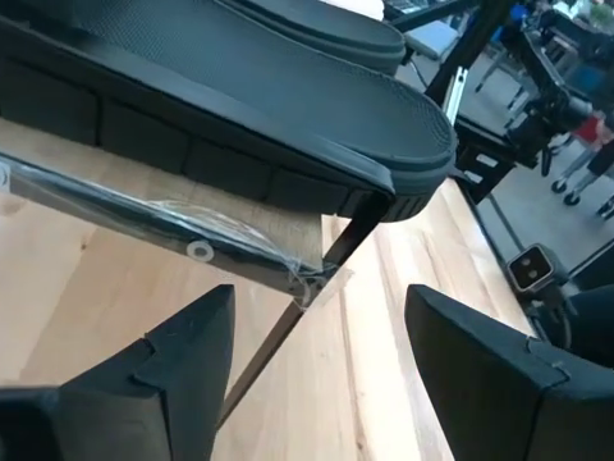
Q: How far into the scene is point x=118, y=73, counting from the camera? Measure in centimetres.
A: 8 centimetres.
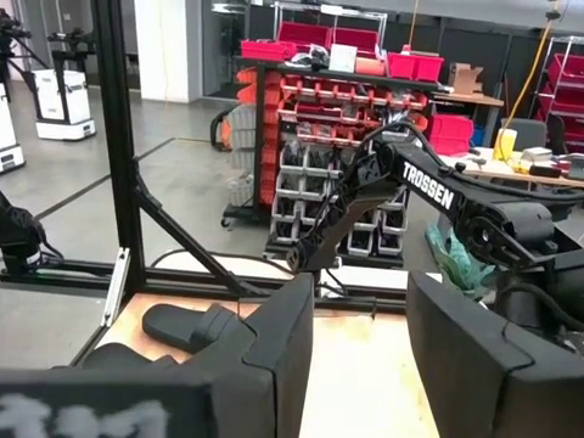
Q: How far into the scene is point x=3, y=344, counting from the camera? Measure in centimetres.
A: 183 centimetres.
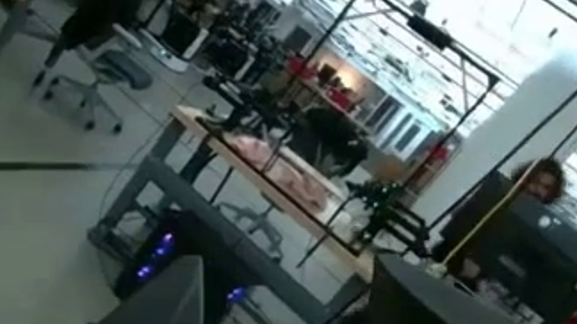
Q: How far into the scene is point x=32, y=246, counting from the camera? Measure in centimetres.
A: 246 centimetres.
